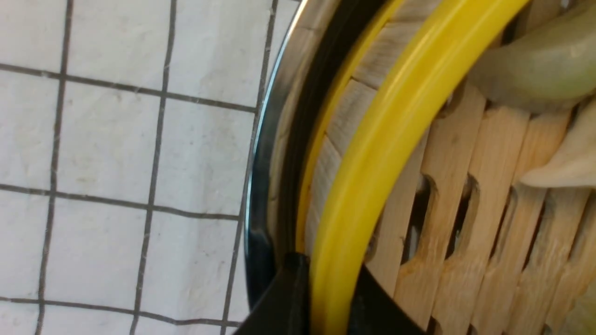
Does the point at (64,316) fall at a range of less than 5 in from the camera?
No.
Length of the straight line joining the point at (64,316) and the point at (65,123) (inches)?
About 3.3 in, straight-line.
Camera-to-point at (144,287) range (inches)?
7.3 in.
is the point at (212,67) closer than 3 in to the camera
No.
